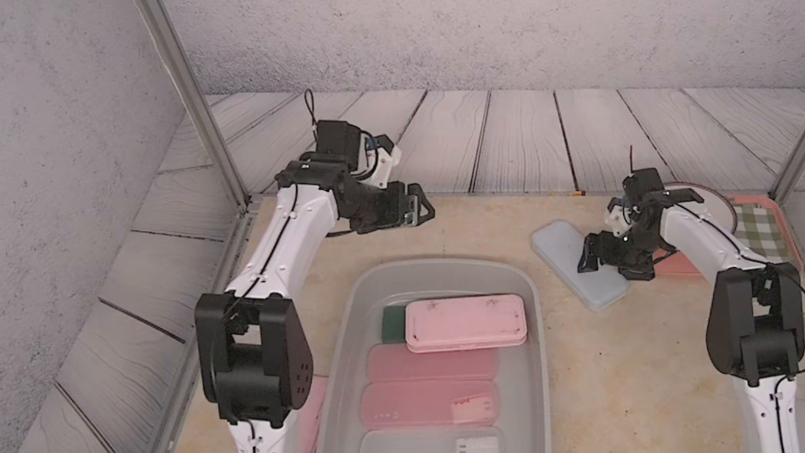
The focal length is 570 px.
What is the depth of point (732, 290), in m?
0.653
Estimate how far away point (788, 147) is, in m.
1.179
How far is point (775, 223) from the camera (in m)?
1.170
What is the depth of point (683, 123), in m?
1.144
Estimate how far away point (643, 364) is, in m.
0.976
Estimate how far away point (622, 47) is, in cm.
101.5
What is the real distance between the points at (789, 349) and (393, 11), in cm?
77.9
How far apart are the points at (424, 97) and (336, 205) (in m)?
0.465
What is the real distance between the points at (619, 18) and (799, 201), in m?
0.578
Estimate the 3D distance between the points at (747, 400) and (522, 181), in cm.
69.7
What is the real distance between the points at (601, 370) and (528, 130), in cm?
48.9
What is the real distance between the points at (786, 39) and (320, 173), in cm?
83.6
